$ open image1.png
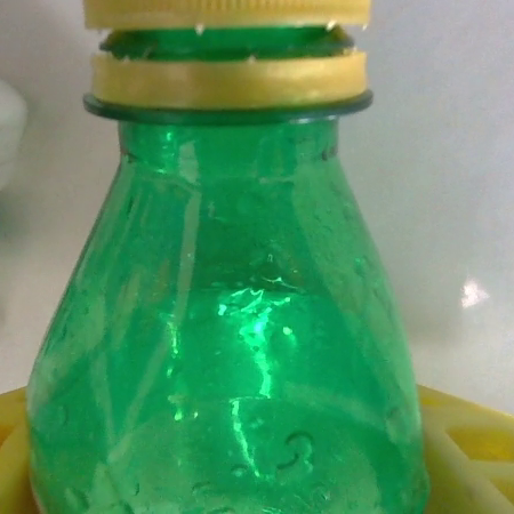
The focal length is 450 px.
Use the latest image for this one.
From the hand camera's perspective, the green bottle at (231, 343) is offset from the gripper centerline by three centimetres up.
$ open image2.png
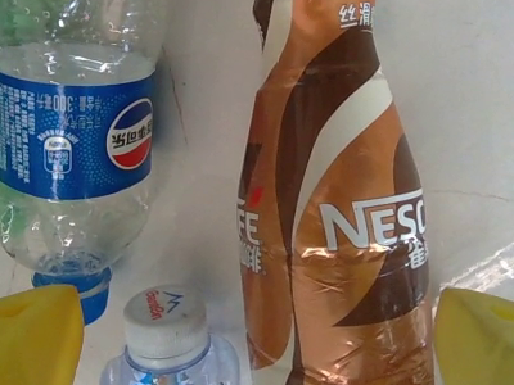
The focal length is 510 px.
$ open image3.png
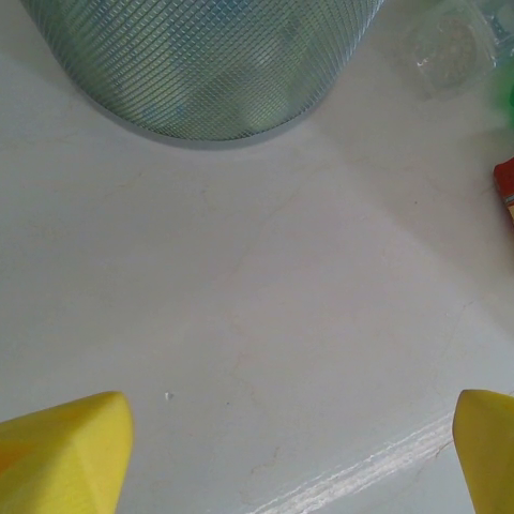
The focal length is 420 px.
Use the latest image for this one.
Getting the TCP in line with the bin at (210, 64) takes four centimetres to the left and seven centimetres up.
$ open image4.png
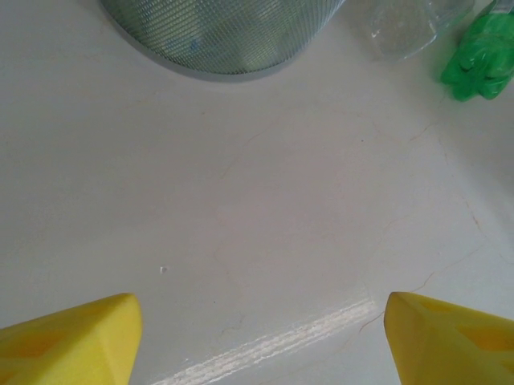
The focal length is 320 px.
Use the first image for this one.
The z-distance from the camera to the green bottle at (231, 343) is six centimetres.
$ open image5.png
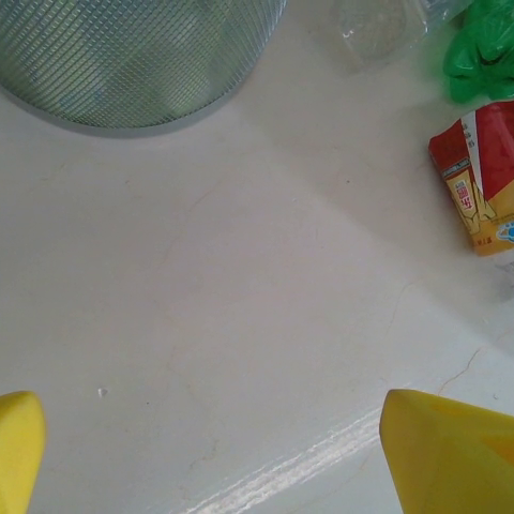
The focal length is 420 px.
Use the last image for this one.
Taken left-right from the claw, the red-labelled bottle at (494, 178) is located eighteen centimetres to the right.
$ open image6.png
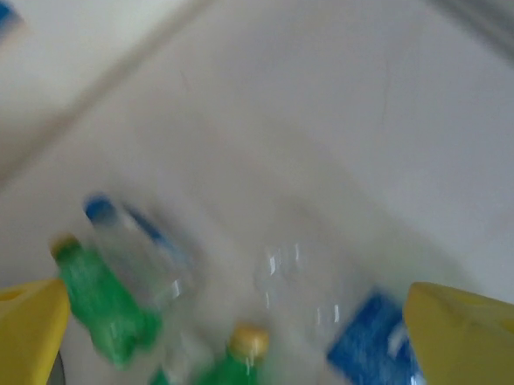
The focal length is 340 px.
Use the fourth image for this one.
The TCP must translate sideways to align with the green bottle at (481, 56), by twenty-one centimetres to the right.
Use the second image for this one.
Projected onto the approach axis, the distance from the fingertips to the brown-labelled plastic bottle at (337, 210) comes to three centimetres.
